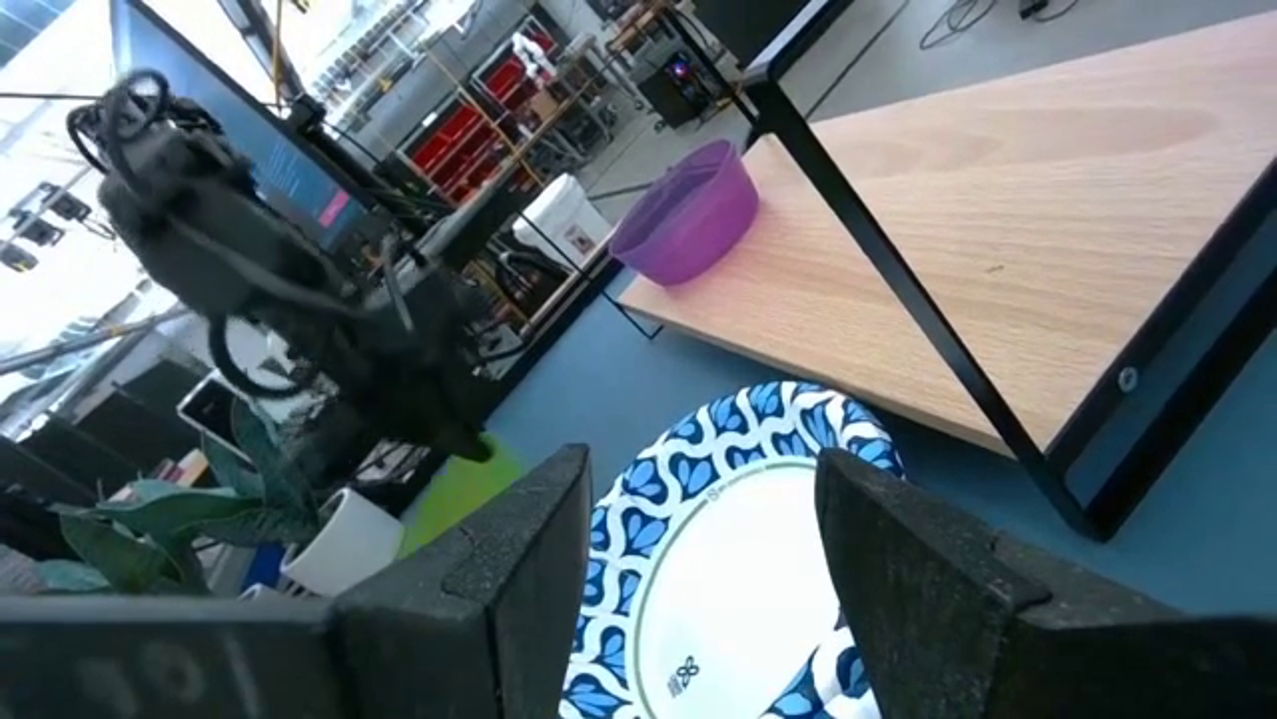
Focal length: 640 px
The real-world width of the purple bowl is close to 0.108 m.
From where the picture was taken, the purple bowl is about 0.449 m away.
